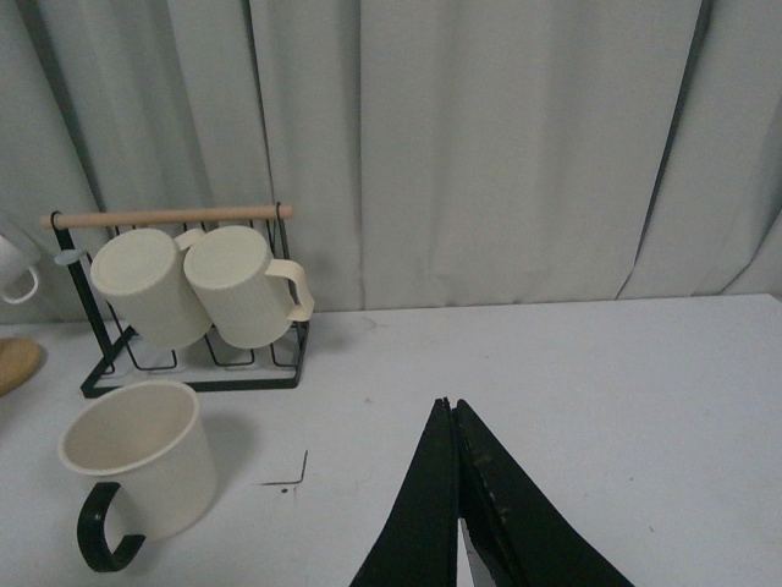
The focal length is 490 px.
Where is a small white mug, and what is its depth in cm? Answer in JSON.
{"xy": [137, 274], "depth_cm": 41.7}
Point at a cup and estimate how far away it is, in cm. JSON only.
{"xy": [137, 446], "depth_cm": 40.4}
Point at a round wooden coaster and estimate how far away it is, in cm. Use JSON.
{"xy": [20, 354], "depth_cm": 56.5}
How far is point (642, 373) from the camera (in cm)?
52.6
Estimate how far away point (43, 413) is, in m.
0.491
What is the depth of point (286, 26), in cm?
43.2
